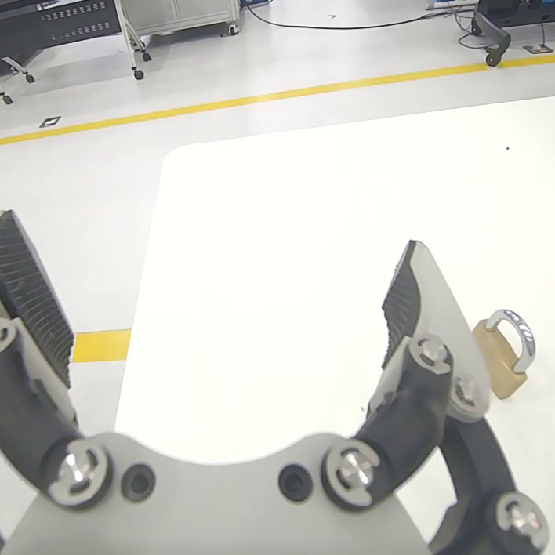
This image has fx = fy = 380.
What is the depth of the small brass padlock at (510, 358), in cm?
24.7
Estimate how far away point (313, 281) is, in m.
0.339
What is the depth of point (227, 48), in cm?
272.6
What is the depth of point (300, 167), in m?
0.452
